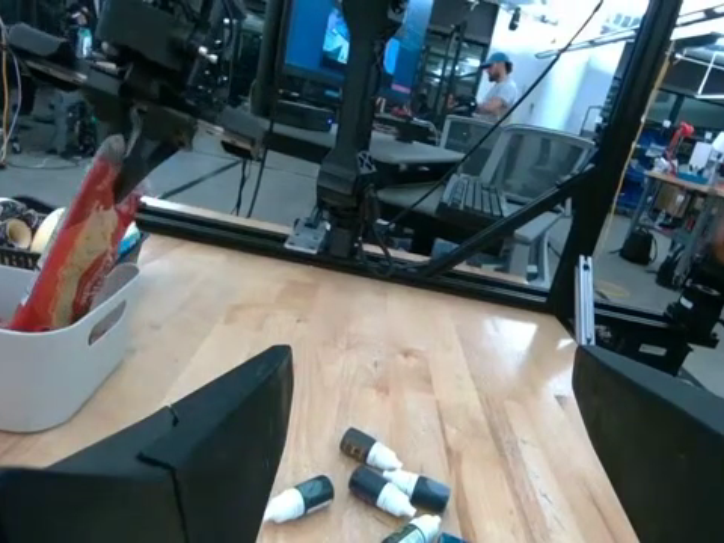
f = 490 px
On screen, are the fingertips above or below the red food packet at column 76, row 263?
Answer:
below
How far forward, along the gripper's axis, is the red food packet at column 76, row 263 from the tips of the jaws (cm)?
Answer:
roughly 22.6 cm
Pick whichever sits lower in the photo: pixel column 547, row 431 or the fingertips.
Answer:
pixel column 547, row 431
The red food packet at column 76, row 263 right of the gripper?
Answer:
no
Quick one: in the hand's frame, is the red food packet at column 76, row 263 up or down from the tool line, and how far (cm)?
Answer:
5.2 cm down
